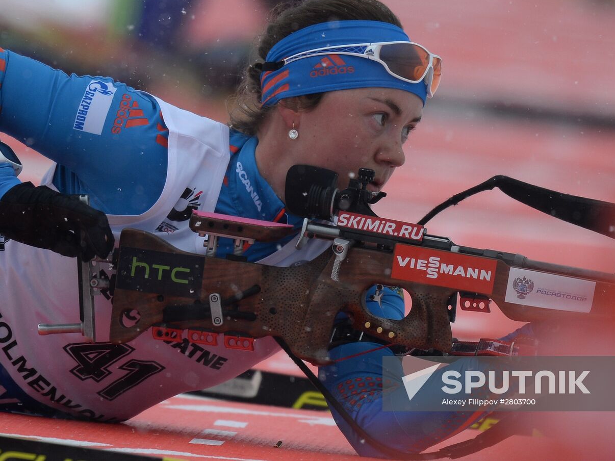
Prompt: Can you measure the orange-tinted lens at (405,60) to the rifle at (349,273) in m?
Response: 0.31 m.

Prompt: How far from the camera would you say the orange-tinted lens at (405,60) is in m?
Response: 1.39 m.

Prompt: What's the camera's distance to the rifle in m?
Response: 1.26 m.

